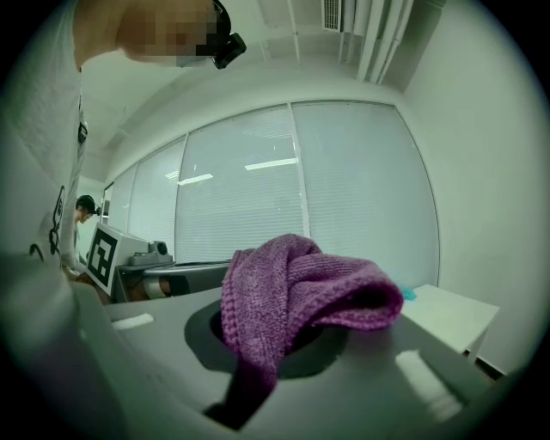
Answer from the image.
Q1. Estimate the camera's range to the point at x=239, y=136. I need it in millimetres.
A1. 1029 millimetres

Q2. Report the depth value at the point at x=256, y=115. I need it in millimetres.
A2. 1033 millimetres

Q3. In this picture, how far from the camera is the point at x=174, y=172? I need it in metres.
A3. 1.141 metres

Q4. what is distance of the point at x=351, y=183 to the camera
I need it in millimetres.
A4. 799 millimetres

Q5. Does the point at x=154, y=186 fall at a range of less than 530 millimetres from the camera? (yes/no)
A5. No

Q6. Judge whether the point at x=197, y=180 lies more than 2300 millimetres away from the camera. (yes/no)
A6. No

